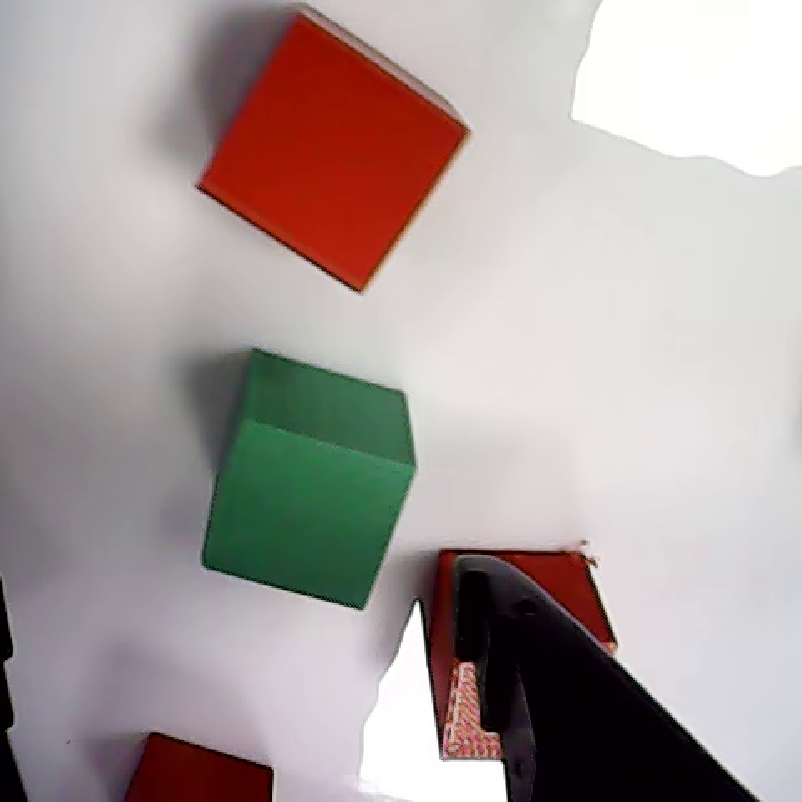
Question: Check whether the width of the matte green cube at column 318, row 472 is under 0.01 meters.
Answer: Nope

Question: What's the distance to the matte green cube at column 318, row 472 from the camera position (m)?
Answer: Approximately 0.105 meters

